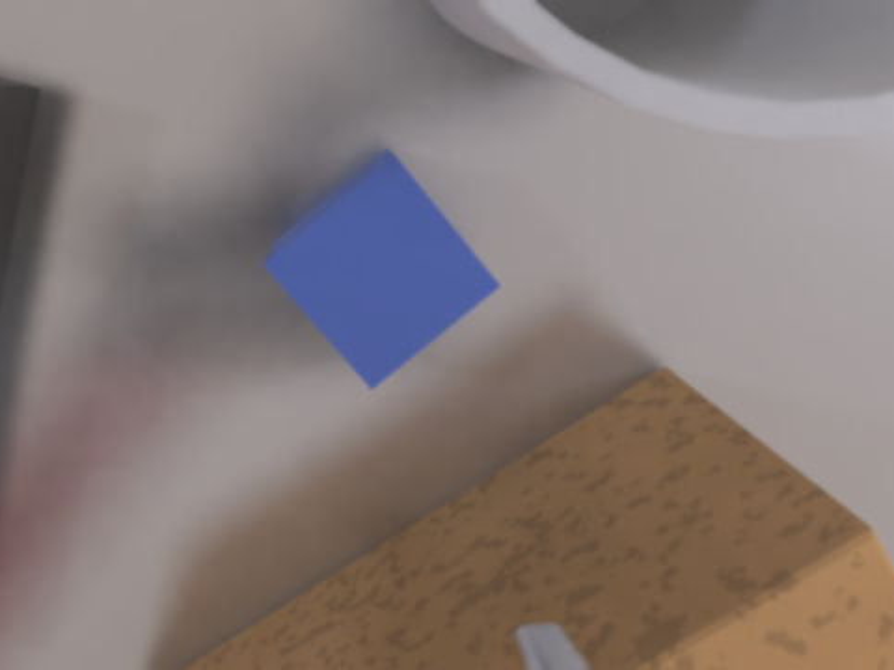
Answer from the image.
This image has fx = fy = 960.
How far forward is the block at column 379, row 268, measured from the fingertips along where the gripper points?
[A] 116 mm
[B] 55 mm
[B] 55 mm

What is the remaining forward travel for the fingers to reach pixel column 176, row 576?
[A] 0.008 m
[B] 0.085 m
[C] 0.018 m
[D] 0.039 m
[B] 0.085 m

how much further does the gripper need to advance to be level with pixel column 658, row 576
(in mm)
20 mm.

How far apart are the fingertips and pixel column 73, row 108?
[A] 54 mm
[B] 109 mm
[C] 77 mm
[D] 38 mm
[B] 109 mm

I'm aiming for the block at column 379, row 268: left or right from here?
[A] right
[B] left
[A] right

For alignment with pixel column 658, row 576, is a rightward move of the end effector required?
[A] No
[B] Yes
[B] Yes

